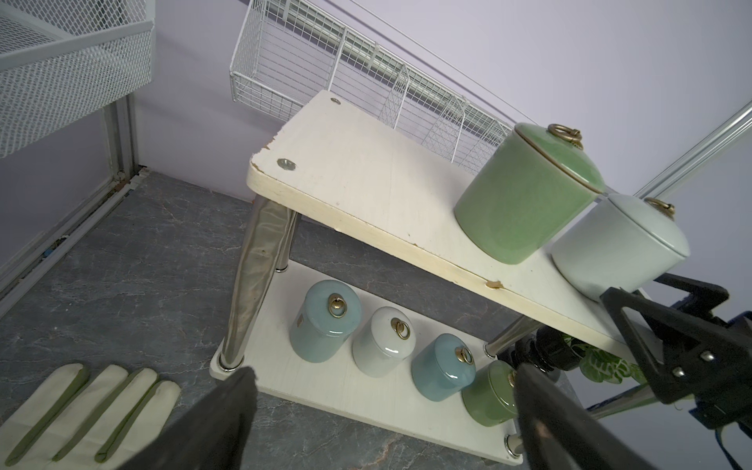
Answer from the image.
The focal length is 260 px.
(1) Find: distance between gripper tips and the white canister @ (x=385, y=341).
a) 28.5 centimeters b) 8.2 centimeters c) 15.3 centimeters d) 52.9 centimeters
Solution: a
(2) Would you say the blue-grey canister @ (x=330, y=315) is less than 60 centimeters from the gripper's fingertips?
a) Yes b) No
Solution: a
(3) If the gripper moves 30 centimeters in the direction it points, is it still short of the green canister @ (x=539, y=181), or not?
a) No b) Yes
Solution: a
(4) Tell me the sideways offset of the green canister @ (x=539, y=181) relative to the end effector.
a) left: 11.2 centimeters b) right: 11.2 centimeters
Solution: b
